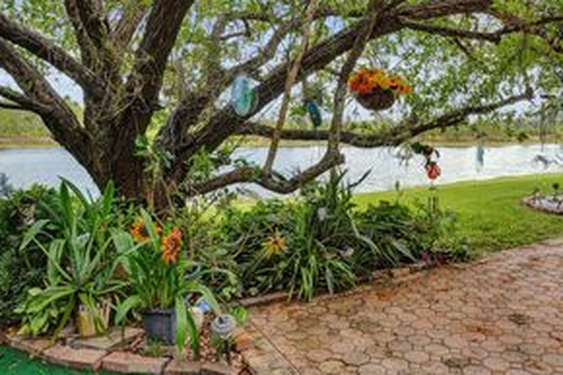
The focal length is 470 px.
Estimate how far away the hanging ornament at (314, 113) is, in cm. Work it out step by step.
Endpoints: (308, 97), (319, 127)
Actual span ≈ 29.2 cm
Span in pixels = sqrt((319 - 308)^2 + (127 - 97)^2) = 32 px
Depth = focal length * actual span / span in pixels = 470 * 29.2 / 32 = 428.9 cm
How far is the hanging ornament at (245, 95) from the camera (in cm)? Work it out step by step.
Endpoints: (243, 74), (243, 116)
Actual span ≈ 31.4 cm
Span in pixels = 116 - 74 = 42 px
Depth = focal length * actual span / span in pixels = 470 * 31.4 / 42 = 351.4 cm
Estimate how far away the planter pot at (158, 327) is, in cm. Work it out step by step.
Endpoints: (165, 309), (166, 345)
Actual span ≈ 21.9 cm
Span in pixels = sqrt((166 - 165)^2 + (345 - 309)^2) = 36 px
Depth = focal length * actual span / span in pixels = 470 * 21.9 / 36 = 285.9 cm
